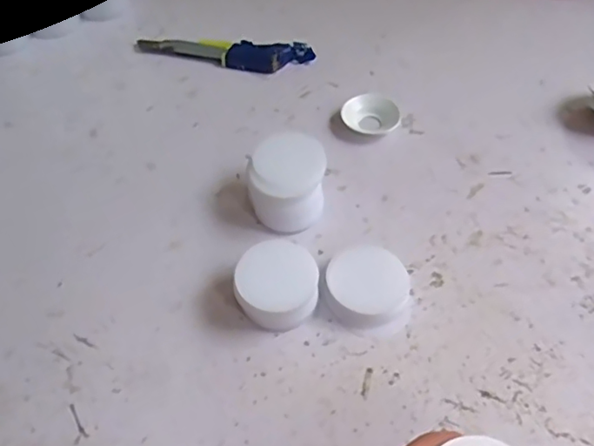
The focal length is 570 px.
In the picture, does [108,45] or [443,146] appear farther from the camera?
[108,45]

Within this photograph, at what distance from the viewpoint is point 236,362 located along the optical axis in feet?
1.353

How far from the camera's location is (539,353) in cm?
41.7

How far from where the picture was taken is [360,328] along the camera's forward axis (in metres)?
0.429

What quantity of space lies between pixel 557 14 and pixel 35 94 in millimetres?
608

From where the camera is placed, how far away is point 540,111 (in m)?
0.591

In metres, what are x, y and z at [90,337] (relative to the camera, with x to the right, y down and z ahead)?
(-0.154, 0.085, 0.426)

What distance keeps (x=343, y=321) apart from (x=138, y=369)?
6.03 inches

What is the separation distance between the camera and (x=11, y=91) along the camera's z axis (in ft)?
2.027

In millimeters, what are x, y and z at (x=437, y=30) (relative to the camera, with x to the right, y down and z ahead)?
(165, -226, 671)

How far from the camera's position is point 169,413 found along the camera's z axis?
15.32 inches

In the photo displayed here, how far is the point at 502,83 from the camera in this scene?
0.620 m

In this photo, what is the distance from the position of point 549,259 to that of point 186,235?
11.85 inches

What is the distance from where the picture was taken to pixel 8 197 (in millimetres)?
514

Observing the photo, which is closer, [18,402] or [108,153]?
[18,402]

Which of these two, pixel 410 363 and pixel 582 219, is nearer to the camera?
pixel 410 363

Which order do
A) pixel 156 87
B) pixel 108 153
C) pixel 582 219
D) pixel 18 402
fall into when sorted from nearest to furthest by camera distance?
pixel 18 402 → pixel 582 219 → pixel 108 153 → pixel 156 87

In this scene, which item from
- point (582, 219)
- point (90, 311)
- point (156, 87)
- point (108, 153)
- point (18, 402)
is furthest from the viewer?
point (156, 87)

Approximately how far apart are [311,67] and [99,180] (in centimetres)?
26.2

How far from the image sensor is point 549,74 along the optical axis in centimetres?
62.5

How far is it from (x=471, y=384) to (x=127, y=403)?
240 millimetres

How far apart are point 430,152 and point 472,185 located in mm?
54

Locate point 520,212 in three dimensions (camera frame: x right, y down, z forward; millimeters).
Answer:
(196, -10, 502)
